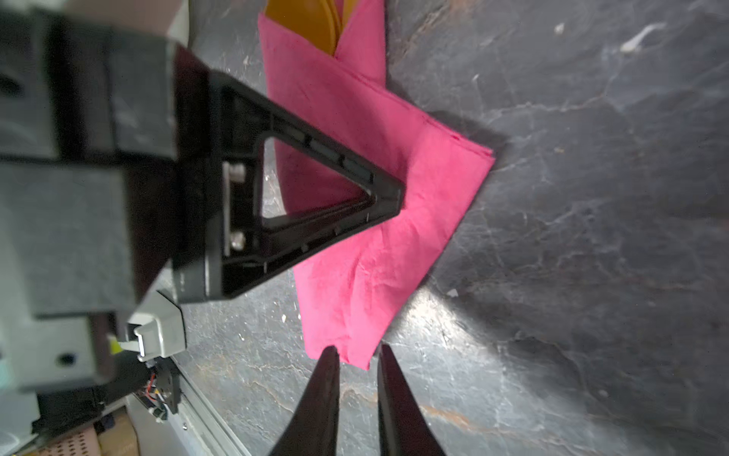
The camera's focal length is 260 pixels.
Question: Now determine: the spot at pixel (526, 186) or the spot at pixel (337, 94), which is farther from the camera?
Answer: the spot at pixel (337, 94)

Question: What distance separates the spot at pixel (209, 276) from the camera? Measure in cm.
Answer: about 7.8cm

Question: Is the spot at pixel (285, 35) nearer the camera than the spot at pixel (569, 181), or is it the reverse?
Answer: the spot at pixel (569, 181)

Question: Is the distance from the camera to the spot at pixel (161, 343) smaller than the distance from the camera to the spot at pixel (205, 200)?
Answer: no

